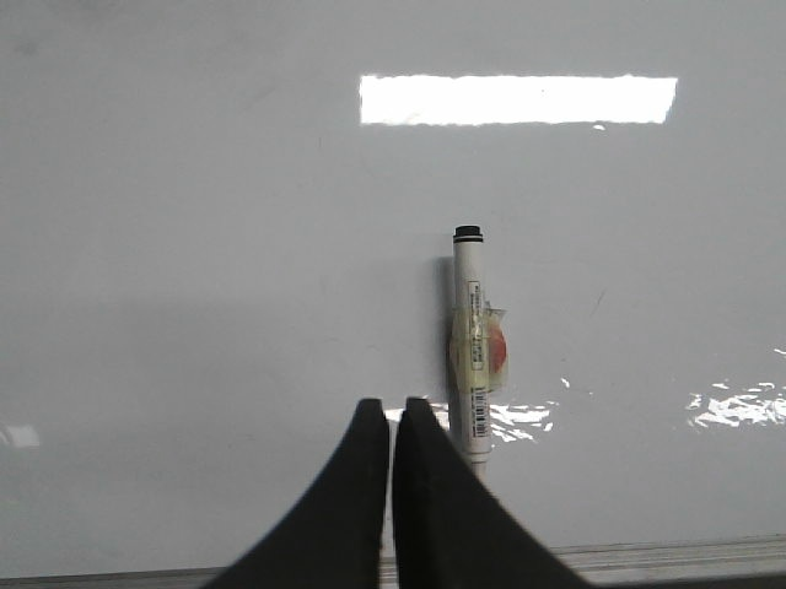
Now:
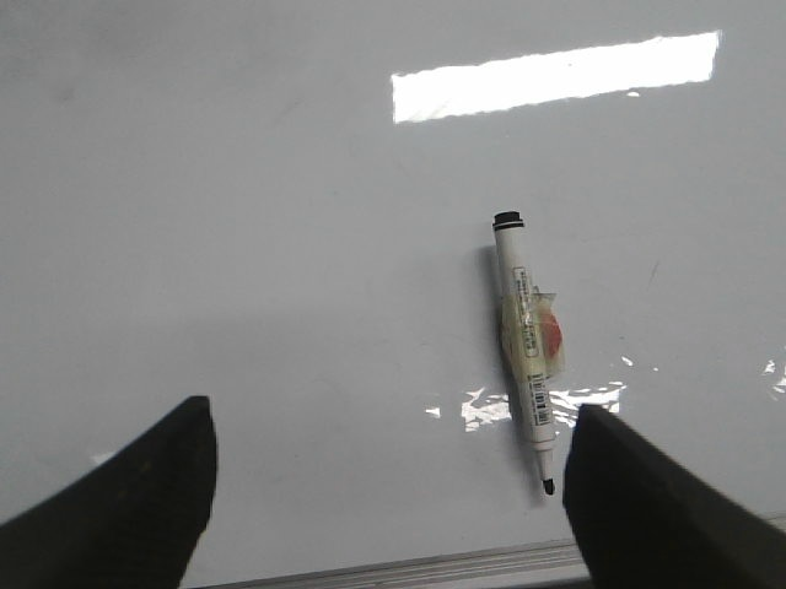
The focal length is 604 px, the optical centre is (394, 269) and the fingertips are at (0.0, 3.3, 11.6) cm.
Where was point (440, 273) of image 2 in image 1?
[396, 278]
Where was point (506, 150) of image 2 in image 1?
[473, 165]
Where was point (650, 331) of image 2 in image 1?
[589, 356]
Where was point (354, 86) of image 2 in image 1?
[328, 82]
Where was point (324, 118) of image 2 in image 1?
[295, 110]
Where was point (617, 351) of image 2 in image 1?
[557, 372]
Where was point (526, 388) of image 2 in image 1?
[468, 400]
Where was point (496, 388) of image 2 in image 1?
[438, 397]
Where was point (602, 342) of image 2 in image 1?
[544, 362]
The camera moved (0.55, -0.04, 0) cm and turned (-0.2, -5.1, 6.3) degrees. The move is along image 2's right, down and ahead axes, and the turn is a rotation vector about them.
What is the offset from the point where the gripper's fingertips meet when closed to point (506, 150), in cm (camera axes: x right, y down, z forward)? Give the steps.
In image 1: (473, 165)
Lens distortion: small
Without the rotation = (473, 165) rotated by (0.2, 5.1, -6.3) degrees = (516, 150)
Parallax in x = 516 - 506 = 10 px
Pixels from centre = 516 - 394 = 122 px
Depth = (focal length * move right - pixels from centre * move ahead) / parallax = (604 * 0.55 - 122 * 0) / 10 = (332.2 - 0) / 10 = 332.2 / 10 = 33.2 cm
Right of the camera = (x - centre x) * depth / focal length = (506 - 394) * 33.2 / 604 = 6.2 cm
Down from the camera = (y - centre y) * depth / focal length = (150 - 269) * 33.2 / 604 = -6.5 cm
Offset = (right, down, depth) - fingertips = (6.2, -6.5, 33.2) - (0.0, 3.3, 11.6) = (6.2, -9.8, 21.6) cm
If I closed now, would that point be between the fingertips? no
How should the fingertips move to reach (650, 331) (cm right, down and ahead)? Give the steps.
In image 1: (589, 356)
Lens distortion: small
Without the rotation = (589, 356) rotated by (0.2, 5.1, -6.3) degrees = (659, 331)
Parallax in x = 659 - 650 = 9 px, too small to triangulate
Estimated depth ≈ 32.5 cm
Right of the camera = (x - centre x) * depth / focal length = (650 - 394) * 32.5 / 604 = 13.8 cm
Down from the camera = (y - centre y) * depth / focal length = (331 - 269) * 32.5 / 604 = 3.3 cm
Offset = (right, down, depth) - fingertips = (13.8, 3.3, 32.5) - (0.0, 3.3, 11.6) = (13.8, 0.0, 20.9) cm
If I closed now, would that point be between the fingertips? no
